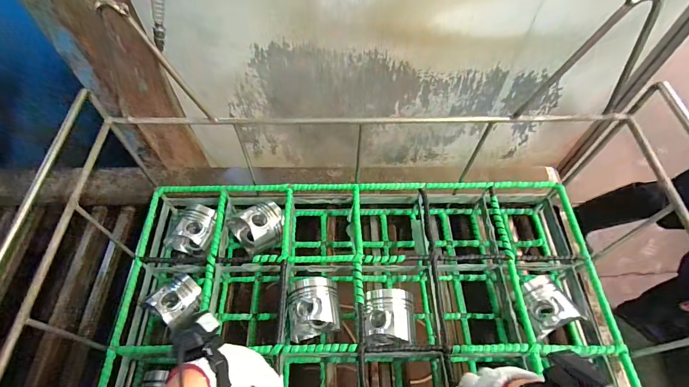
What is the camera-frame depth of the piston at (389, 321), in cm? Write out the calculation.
Opposite edges: (389, 288), (389, 346)
Actual size across the view ≈ 10.2 cm
Apparent size = 346 − 288 = 58 px
Focal length ≈ 340 px
Distance = focal length × actual size ÷ apparent size = 340 × 10.2 ÷ 58 = 59.8 cm
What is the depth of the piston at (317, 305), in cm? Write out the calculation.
Opposite edges: (305, 276), (305, 342)
Actual size across the view ≈ 11.5 cm
Apparent size = 342 − 276 = 66 px
Distance = focal length × actual size ÷ apparent size = 340 × 11.5 ÷ 66 = 59.2 cm
